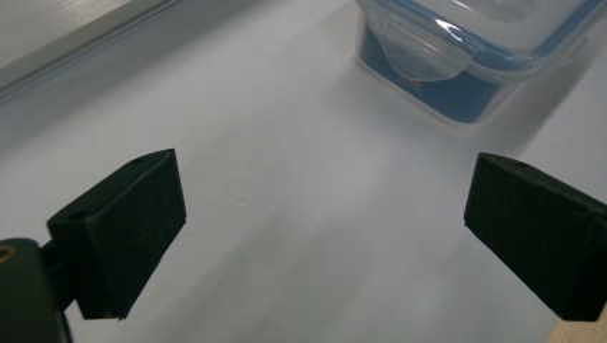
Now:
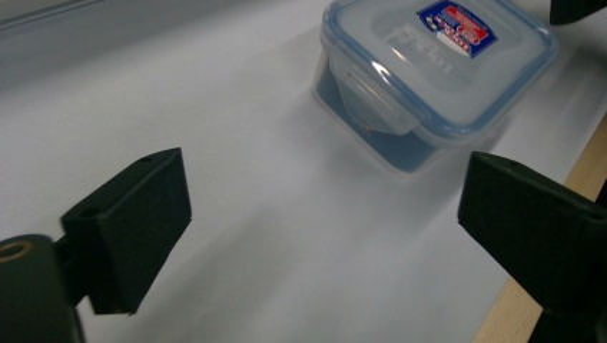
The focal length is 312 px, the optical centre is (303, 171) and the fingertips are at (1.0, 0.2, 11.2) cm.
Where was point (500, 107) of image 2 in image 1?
[572, 28]
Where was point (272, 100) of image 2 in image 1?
[316, 74]
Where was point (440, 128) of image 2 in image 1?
[499, 60]
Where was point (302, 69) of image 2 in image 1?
[344, 40]
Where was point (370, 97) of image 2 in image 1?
[413, 45]
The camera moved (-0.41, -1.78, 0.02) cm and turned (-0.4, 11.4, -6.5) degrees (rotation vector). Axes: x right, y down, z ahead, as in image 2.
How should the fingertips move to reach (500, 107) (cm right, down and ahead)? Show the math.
Same point in image 1: (572, 28)
Lens distortion: small
With the camera's turn undone = (572, 28) rotated by (0.4, -11.4, 6.5) degrees = (491, 69)
Shift in y = 69 - 107 = -38 px
Pixels from centre = 69 - 171 = -102 px
Depth = (focal length * move down - pixels from centre * move ahead) / shift = (312 * (-1.78) - (-102) * 0.02) / (-38) = (-555.36 - (-2.04)) / (-38) = -553.32 / (-38) = 14.6 cm
Right of the camera = (x - centre x) * depth / focal length = (500 - 303) * 14.6 / 312 = 9.2 cm
Down from the camera = (y - centre y) * depth / focal length = (107 - 171) * 14.6 / 312 = -3.0 cm
From the fingertips = (right, down, depth) - fingertips = (9.2, -3.0, 14.6) - (1.0, 0.2, 11.2) = (8.2, -3.2, 3.4) cm
Between the fingers? no
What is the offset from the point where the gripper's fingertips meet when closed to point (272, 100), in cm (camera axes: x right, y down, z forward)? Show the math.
Same point in image 1: (316, 74)
Lens distortion: small
With the camera's turn undone = (316, 74) rotated by (0.4, -11.4, 6.5) degrees = (265, 69)
Shift in y = 69 - 100 = -31 px
Pixels from centre = 69 - 171 = -102 px
Depth = (focal length * move down - pixels from centre * move ahead) / shift = (312 * (-1.78) - (-102) * 0.02) / (-31) = (-555.36 - (-2.04)) / (-31) = -553.32 / (-31) = 17.8 cm
Right of the camera = (x - centre x) * depth / focal length = (272 - 303) * 17.8 / 312 = -1.8 cm
Down from the camera = (y - centre y) * depth / focal length = (100 - 171) * 17.8 / 312 = -4.1 cm
From the fingertips = (right, down, depth) - fingertips = (-1.8, -4.1, 17.8) - (1.0, 0.2, 11.2) = (-2.8, -4.3, 6.6) cm
Between the fingers? no
